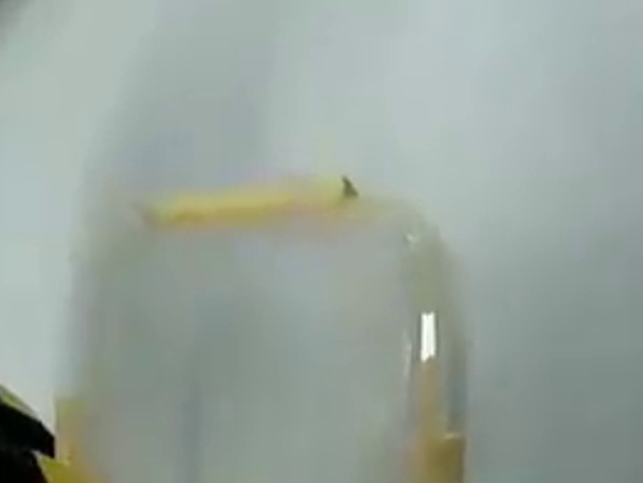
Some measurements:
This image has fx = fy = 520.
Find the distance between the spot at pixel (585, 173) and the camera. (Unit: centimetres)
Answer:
Around 18 centimetres.
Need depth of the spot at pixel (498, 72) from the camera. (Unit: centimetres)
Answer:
Looks like 20 centimetres.
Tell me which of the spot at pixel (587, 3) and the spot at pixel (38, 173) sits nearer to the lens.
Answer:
That's the spot at pixel (587, 3).
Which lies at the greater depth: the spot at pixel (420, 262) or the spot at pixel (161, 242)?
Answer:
The more distant is the spot at pixel (161, 242).
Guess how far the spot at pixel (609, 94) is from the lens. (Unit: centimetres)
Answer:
18 centimetres, roughly.
